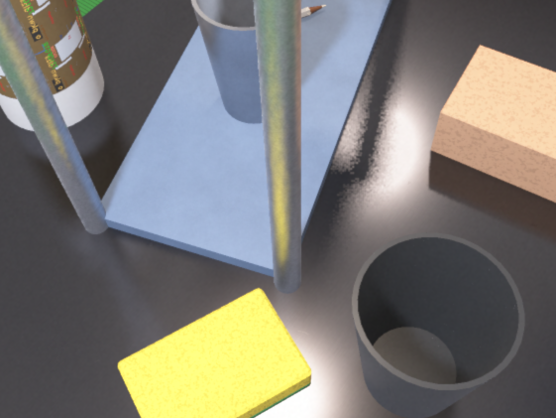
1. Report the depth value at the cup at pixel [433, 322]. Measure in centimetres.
45.7
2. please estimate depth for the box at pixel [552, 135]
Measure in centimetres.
49.6
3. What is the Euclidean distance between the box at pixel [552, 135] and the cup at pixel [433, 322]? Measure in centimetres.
16.0
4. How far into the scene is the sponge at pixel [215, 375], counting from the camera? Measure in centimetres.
43.4
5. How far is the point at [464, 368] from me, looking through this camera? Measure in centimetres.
43.8
